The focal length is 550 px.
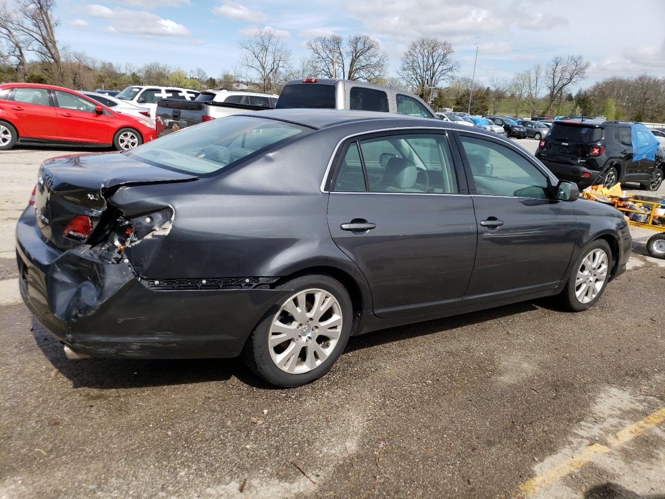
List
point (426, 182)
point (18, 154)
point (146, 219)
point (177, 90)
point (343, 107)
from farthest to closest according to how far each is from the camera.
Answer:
point (177, 90)
point (18, 154)
point (343, 107)
point (426, 182)
point (146, 219)

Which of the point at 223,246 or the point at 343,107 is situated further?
the point at 343,107

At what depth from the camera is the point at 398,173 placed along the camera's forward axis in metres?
3.76

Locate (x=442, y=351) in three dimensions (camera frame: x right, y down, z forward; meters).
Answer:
(0.82, 0.76, 4.10)

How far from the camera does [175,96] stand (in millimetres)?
21328

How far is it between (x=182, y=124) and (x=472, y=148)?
11217 mm

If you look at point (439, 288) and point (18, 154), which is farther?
point (18, 154)

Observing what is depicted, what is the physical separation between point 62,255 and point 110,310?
450mm

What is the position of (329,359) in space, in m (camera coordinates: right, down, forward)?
(-0.02, 0.69, 3.43)

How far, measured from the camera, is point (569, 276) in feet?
16.0

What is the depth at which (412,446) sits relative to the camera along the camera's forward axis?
289 cm

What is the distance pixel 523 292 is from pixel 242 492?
2.96m

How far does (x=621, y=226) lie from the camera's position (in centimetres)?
525

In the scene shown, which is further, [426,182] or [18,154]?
[18,154]

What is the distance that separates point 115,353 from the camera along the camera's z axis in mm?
2820

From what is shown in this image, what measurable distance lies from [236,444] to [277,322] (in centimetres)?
70

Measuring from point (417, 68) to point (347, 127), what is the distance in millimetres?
80457

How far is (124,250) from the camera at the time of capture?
2.74m

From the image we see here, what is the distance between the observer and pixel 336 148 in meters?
3.45

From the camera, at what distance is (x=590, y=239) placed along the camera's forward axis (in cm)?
488

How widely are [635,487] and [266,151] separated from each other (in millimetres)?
2636

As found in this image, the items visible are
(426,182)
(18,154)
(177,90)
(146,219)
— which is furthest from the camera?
(177,90)

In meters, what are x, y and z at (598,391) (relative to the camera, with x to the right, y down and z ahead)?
(1.78, 0.95, 3.67)
